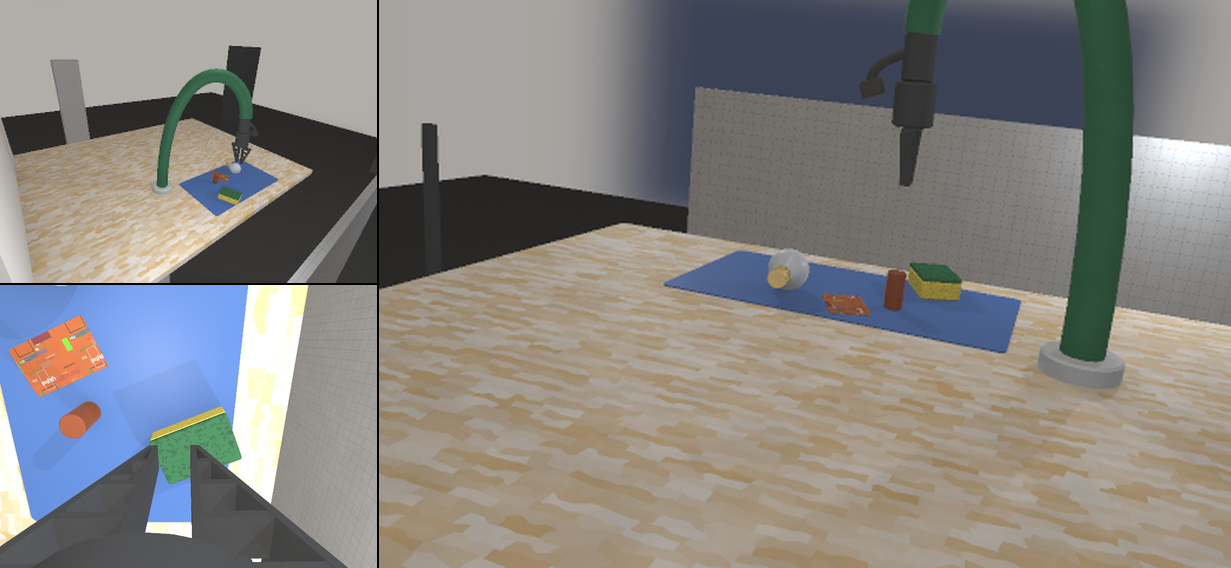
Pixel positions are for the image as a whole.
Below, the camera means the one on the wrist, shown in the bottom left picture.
Which is nearer in depth, the cylinder at pixel column 80, row 419 or the spot at pixel column 327, row 349?
A. the spot at pixel column 327, row 349
B. the cylinder at pixel column 80, row 419
B. the cylinder at pixel column 80, row 419
How far is the card at pixel column 59, row 356 from me, looking through this camera?
A. 51.6 centimetres
B. 107.5 centimetres
C. 24.8 centimetres
D. 11.9 centimetres
C. 24.8 centimetres
Are the camera and the sponge at pixel column 195, row 432 separated by more than 12 centimetres?
A. Yes
B. No
A. Yes
I'd like the distance from the camera to the spot at pixel column 99, row 390.
A. 18.6 centimetres
B. 9.4 centimetres
C. 13.2 centimetres
D. 26.2 centimetres
D. 26.2 centimetres
Does the camera see the spot at pixel column 187, row 522 from a shorter distance than the spot at pixel column 170, row 303?
A. No
B. Yes
A. No
Judging from the image, how far is the sponge at pixel column 195, row 432 from the cylinder at pixel column 80, row 419?
A. 24.7 centimetres
B. 5.1 centimetres
C. 11.3 centimetres
C. 11.3 centimetres
how about the spot at pixel column 117, row 411, is it farther than 20 centimetres from the camera
A. Yes
B. No
A. Yes
